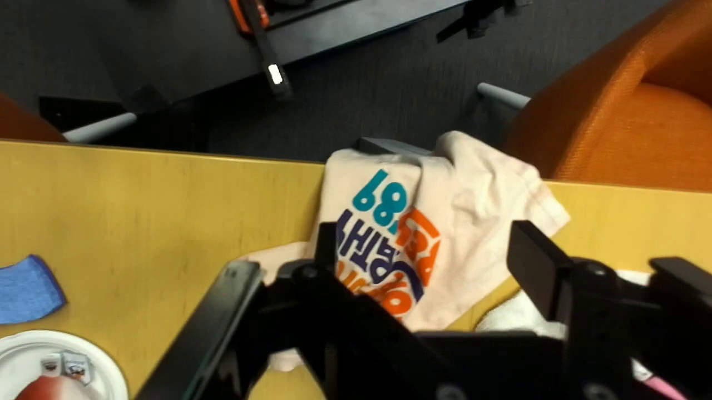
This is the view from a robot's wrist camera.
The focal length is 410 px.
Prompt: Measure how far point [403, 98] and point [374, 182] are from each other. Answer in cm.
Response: 81.3

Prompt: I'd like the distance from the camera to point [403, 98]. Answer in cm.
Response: 120.3

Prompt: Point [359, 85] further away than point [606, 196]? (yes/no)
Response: Yes.

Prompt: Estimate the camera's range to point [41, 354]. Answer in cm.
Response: 45.7

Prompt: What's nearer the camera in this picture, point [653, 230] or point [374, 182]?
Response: point [374, 182]

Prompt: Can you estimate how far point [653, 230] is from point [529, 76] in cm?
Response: 82.9

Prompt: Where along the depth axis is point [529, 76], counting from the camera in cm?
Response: 122.9

